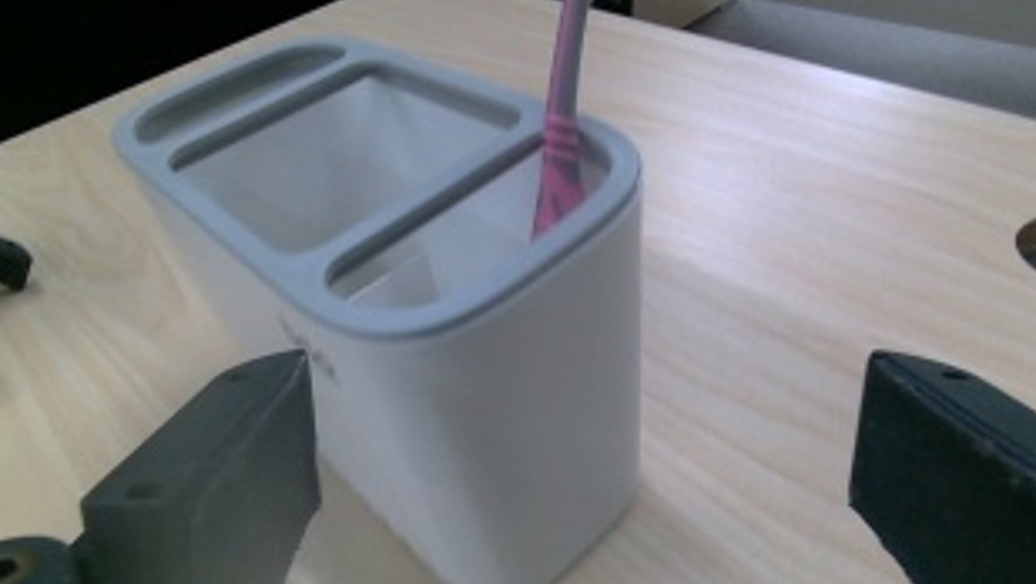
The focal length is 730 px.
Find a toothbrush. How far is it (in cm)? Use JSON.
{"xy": [561, 135], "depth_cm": 15.9}
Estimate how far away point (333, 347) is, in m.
0.134
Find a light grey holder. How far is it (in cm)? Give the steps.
Location: (333, 162)
Edge pixels: (295, 42), (622, 510)
Size in pixels = √((622 − 295)² + (510 − 42)²) = 571 px
True size ≈ 17.5 cm
Distance from the camera = focal length × true size / size in pixels = 730 × 17.5 / 571 = 22.4 cm
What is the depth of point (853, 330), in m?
0.261
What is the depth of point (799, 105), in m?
0.378
